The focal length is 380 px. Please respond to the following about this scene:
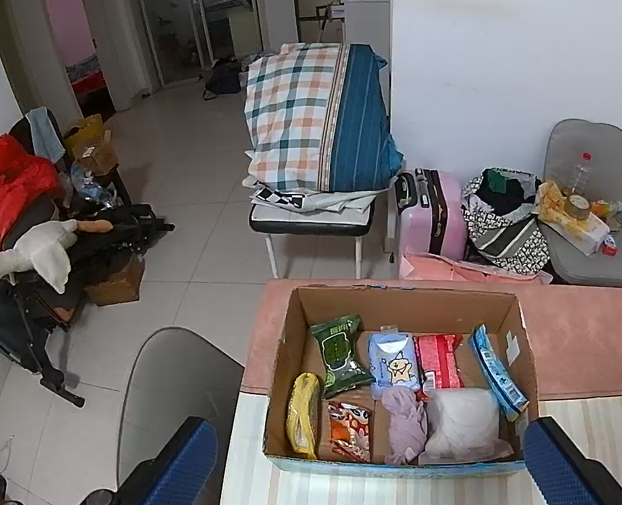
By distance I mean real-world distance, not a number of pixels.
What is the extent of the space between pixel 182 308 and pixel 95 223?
23.64 inches

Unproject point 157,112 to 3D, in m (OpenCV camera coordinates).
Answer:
(-1.647, -1.504, 3.540)

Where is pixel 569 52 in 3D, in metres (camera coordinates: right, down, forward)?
(0.791, -0.701, 0.886)

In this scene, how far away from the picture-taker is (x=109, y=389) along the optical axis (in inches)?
54.99

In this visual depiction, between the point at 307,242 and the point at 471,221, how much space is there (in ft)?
2.847

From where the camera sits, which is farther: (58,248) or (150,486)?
(58,248)

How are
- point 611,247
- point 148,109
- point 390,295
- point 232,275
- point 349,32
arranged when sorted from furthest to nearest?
point 148,109
point 349,32
point 232,275
point 611,247
point 390,295

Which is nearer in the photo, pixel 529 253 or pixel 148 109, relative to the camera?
pixel 529 253

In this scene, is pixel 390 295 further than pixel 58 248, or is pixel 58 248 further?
pixel 58 248

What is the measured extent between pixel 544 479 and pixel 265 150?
1296mm

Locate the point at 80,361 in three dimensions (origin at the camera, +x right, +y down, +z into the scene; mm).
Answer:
(-1142, 469, 1520)

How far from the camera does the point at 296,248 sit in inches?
71.00

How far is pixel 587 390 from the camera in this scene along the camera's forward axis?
0.461 meters

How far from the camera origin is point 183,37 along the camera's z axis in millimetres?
3838

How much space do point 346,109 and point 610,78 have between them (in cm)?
94.0

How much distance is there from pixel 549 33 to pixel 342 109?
2.439 ft

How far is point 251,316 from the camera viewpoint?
1551mm

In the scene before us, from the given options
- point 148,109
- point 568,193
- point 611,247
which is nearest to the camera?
point 611,247

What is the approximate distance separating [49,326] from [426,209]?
1.899m

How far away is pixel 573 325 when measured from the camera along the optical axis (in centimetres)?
55.1

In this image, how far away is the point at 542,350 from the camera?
53.0 centimetres

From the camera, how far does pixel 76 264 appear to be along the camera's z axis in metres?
1.565

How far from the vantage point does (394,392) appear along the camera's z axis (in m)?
0.470
